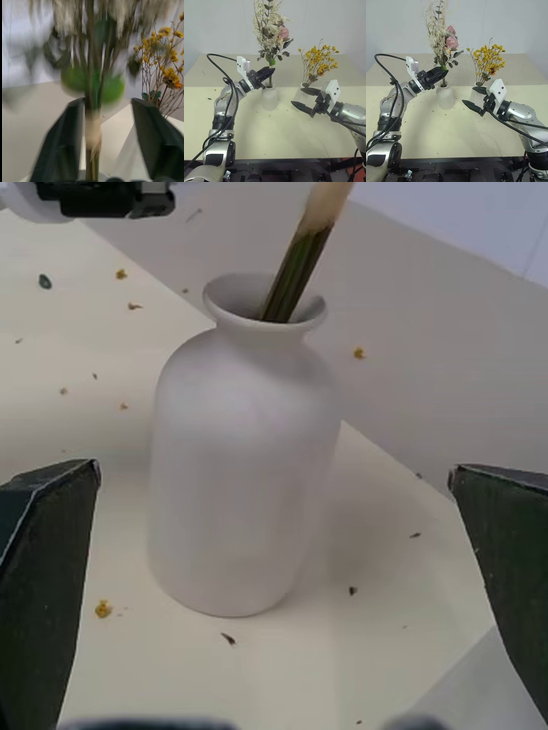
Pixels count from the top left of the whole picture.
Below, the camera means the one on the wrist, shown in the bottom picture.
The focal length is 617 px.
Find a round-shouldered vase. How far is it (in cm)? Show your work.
Location: (243, 481)
Edge pixels: (150, 439), (334, 450)
Apparent size = √((334 - 150)² + (450 - 439)²) = 184 px
True size ≈ 7.5 cm
Depth = focal length · true size / apparent size = 617 · 7.5 / 184 = 25.1 cm
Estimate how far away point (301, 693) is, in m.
0.256
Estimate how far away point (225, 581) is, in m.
0.258
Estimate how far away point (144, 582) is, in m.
0.288
